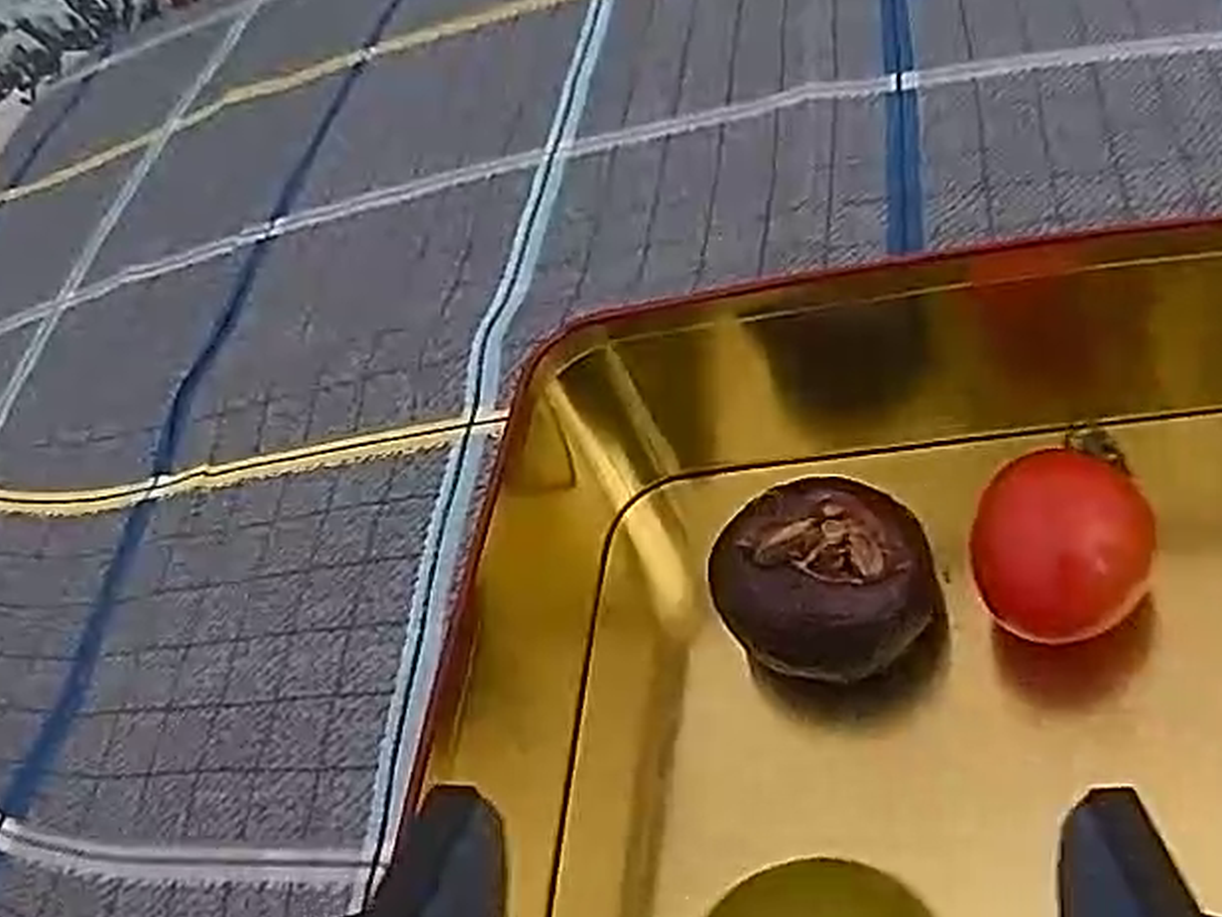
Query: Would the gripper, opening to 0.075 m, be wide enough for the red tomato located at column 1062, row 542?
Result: Yes.
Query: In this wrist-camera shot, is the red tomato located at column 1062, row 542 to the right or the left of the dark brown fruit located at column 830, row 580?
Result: right
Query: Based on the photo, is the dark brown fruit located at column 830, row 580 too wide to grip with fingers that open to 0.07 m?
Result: No.
